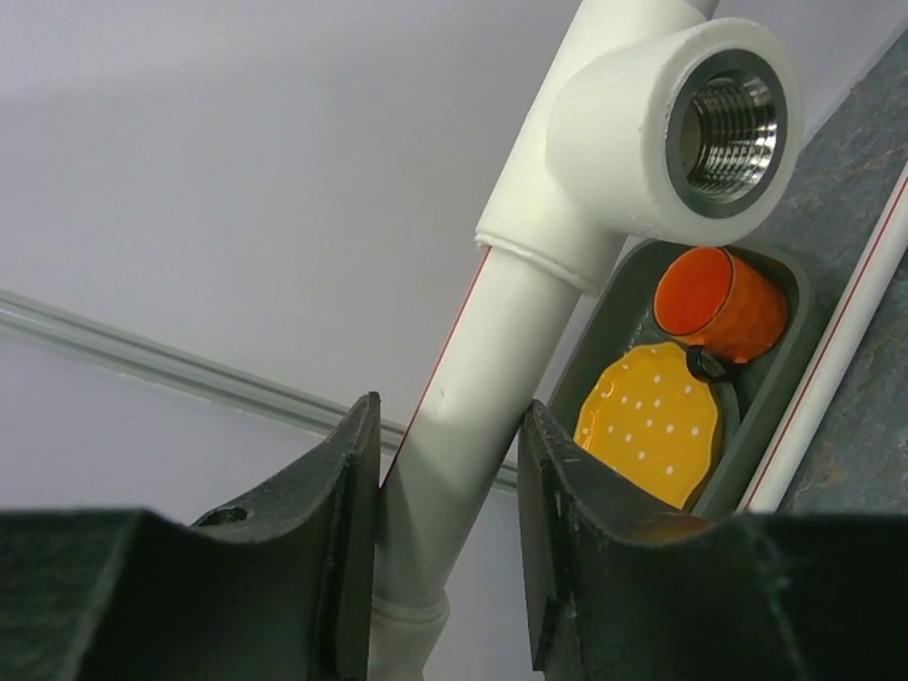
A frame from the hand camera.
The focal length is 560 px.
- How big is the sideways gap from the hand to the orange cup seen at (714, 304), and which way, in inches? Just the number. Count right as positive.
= 8.5
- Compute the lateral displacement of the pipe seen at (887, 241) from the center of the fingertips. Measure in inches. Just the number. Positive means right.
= 13.0
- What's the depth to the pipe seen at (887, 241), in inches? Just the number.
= 16.7
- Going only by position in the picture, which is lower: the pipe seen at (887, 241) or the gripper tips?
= the gripper tips
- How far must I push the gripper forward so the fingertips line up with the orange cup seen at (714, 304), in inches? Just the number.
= 9.7
